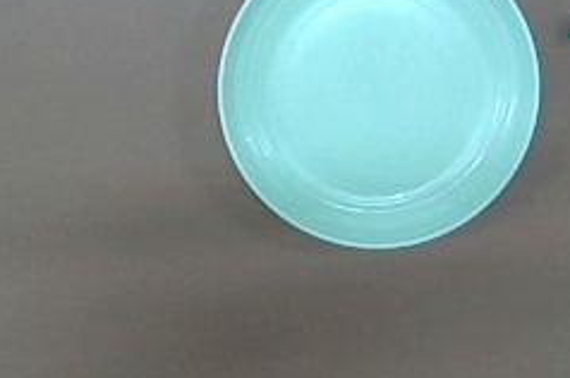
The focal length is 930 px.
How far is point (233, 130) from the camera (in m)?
0.57
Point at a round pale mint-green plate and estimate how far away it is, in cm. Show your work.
Pixel: (381, 61)
Endpoints: (219, 88), (537, 88)
Size in the image = 537 - 219 = 318 px
Actual size: about 19.6 cm
Depth = focal length * actual size / size in the image = 930 * 19.6 / 318 = 57.3 cm
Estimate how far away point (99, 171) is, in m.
0.60
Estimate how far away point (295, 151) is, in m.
0.59
